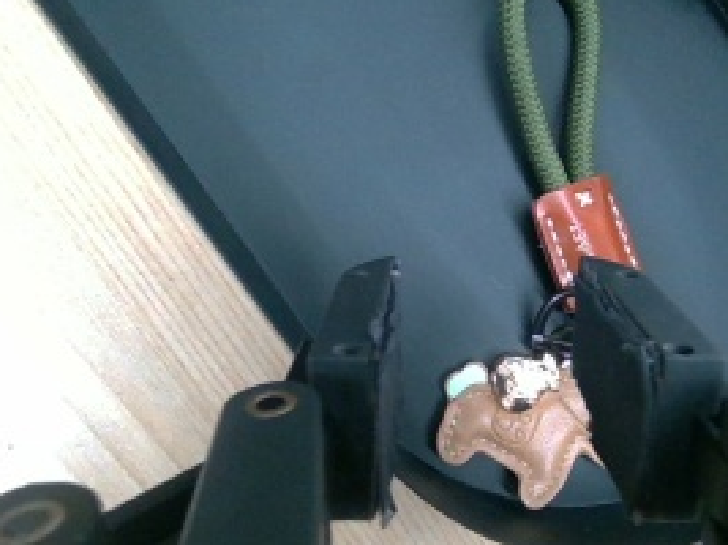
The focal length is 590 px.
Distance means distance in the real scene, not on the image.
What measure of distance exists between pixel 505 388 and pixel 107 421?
0.104 m

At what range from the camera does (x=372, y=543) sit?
0.530ft

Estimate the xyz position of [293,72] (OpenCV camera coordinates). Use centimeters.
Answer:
(-1.9, -5.5, 16.5)

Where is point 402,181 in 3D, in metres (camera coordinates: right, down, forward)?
(0.011, -0.025, 0.163)

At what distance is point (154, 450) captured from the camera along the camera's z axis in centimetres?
16.3

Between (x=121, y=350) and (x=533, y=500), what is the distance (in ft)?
0.379

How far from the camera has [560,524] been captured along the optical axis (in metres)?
0.147

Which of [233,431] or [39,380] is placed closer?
[233,431]

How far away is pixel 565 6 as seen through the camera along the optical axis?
164 millimetres

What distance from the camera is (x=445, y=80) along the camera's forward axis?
0.535 ft

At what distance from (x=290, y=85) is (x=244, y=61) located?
0.014 metres

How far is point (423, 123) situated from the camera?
0.535ft

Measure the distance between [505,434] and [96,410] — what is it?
0.107 meters

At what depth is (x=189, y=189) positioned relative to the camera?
16.4 cm

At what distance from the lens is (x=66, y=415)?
0.536 ft

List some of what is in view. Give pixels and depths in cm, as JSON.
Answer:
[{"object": "keychain", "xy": [549, 121], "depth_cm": 16.3}, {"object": "small tan leather charm", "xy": [519, 426], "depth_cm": 15.3}, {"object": "dark oval tray", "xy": [271, 96], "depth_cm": 16.5}]

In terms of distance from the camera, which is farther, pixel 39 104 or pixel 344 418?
pixel 39 104
